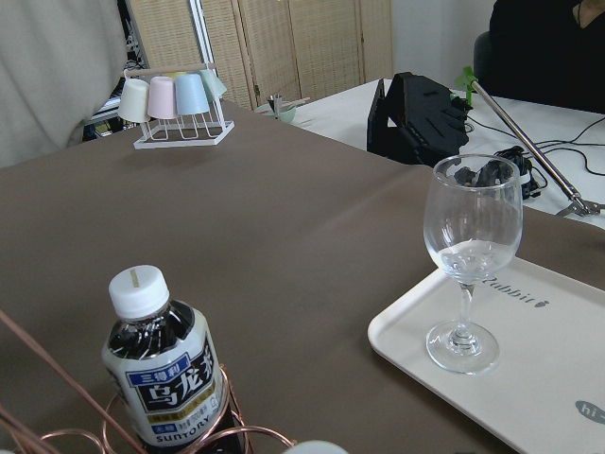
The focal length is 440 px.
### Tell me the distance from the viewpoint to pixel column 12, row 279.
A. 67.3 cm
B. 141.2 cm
A.

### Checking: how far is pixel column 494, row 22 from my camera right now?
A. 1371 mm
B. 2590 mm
A.

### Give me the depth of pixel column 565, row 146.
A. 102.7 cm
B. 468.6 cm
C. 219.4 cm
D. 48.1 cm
A.

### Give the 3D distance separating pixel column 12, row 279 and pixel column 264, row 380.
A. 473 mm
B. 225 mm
A.

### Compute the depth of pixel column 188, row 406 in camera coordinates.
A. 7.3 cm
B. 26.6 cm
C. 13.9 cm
B.

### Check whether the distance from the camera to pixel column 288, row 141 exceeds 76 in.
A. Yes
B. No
B.

